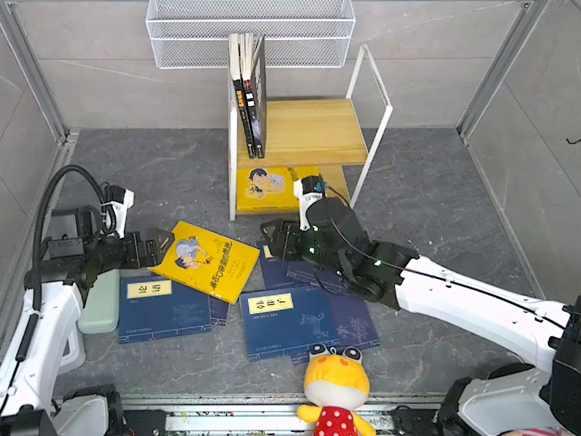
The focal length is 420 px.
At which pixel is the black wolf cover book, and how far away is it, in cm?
(262, 128), 83.9 cm
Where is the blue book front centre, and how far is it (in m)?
(285, 323), 0.867 m
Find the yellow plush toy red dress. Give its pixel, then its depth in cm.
(337, 380), 73.6 cm
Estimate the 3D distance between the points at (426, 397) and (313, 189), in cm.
47.1
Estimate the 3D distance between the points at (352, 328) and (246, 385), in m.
0.239
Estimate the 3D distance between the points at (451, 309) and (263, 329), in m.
0.432
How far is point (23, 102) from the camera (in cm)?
108.0
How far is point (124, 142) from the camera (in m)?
1.214
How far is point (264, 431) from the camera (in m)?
0.764
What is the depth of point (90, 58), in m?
1.089
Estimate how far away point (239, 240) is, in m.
0.999
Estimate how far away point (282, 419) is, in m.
0.771
